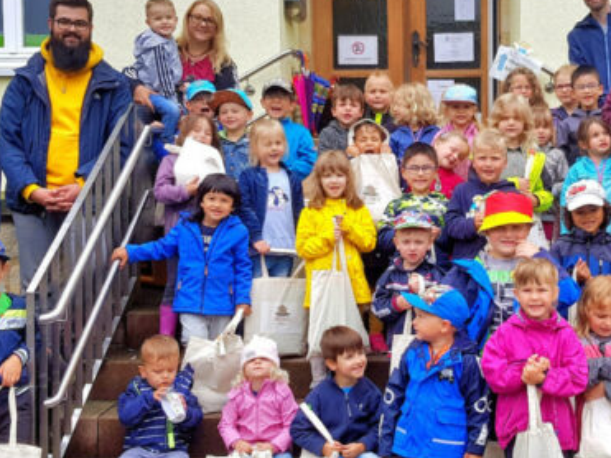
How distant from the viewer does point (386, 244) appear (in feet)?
17.9

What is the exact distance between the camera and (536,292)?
3980mm

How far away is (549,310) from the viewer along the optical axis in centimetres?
402

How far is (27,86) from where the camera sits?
5.41 m

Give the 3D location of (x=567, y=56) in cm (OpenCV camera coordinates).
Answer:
(199, -131, 773)

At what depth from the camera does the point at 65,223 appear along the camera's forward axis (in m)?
4.92

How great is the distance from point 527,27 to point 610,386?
4.30m

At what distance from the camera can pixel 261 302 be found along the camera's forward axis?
5.36m

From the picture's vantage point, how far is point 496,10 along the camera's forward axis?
8818mm

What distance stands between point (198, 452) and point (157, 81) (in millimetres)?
2493

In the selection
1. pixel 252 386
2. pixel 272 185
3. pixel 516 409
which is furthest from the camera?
pixel 272 185

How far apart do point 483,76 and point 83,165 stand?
4.53 meters

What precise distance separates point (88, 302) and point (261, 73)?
3205 mm

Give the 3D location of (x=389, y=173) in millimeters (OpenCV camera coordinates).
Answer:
(480, -315, 5851)

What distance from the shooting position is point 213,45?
6.61 meters

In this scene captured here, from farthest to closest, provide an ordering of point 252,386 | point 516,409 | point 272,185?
point 272,185, point 252,386, point 516,409

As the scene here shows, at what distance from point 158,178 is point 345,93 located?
130 centimetres

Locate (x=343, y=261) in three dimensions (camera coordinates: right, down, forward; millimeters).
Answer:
(195, 165, 5268)

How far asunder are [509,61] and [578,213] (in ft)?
8.41

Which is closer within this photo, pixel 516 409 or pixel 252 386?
pixel 516 409

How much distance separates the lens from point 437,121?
638 cm

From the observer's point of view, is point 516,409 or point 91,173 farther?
point 91,173
